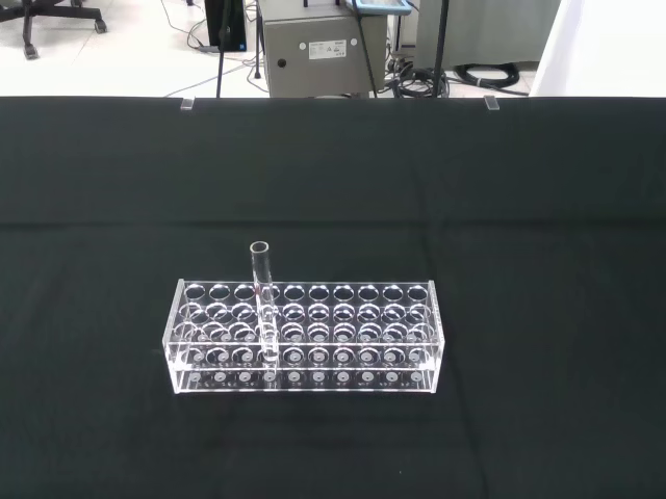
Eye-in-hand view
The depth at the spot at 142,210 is 82.2 cm.
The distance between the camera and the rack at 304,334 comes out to 60.0 cm.
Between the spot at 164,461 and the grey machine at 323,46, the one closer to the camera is the spot at 164,461.
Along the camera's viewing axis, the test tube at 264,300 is 57.5 cm out.
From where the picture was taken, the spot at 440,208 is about 83.6 cm away.
